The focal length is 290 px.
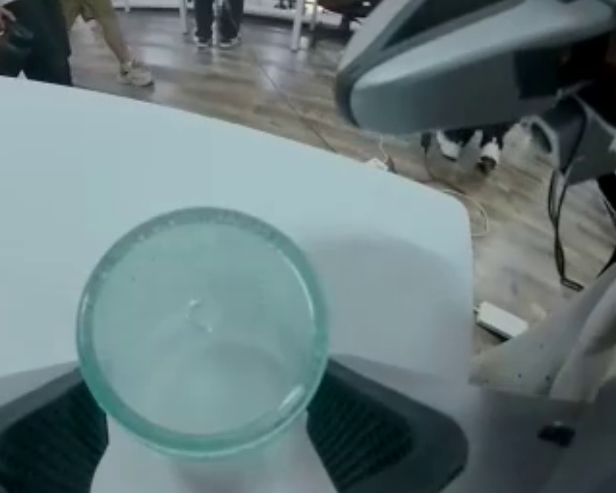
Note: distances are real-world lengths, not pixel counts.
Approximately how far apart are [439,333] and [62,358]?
24.3 centimetres

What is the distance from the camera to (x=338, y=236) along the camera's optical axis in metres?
0.23

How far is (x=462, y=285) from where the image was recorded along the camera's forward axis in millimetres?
232

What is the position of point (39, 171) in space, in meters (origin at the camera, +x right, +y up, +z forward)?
(-0.246, 0.070, 0.189)

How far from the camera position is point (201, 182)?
22.7cm

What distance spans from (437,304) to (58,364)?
0.25 m

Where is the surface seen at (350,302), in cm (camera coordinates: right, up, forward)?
(2.9, -3.7, 20.0)

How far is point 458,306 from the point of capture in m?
0.22

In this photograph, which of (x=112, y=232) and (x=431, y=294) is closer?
(x=112, y=232)

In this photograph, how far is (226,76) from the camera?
5.732 ft

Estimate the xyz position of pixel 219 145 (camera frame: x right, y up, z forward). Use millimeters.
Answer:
(-81, 96, 256)

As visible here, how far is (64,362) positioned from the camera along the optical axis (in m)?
0.12

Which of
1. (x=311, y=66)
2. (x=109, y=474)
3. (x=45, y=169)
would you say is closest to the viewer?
(x=109, y=474)

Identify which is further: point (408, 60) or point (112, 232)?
point (112, 232)

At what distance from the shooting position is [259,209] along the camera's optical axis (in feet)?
0.74

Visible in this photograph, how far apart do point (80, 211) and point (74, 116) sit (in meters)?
0.16

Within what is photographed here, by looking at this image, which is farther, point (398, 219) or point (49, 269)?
point (398, 219)

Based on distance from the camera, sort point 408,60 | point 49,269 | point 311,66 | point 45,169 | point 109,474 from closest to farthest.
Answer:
point 408,60 < point 109,474 < point 49,269 < point 45,169 < point 311,66

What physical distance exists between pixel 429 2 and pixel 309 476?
0.22 metres

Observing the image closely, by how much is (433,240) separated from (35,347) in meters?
0.30

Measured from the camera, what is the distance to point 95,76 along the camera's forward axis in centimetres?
149.4

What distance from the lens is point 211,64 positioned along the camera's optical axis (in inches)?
71.30

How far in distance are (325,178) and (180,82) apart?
1.88 m
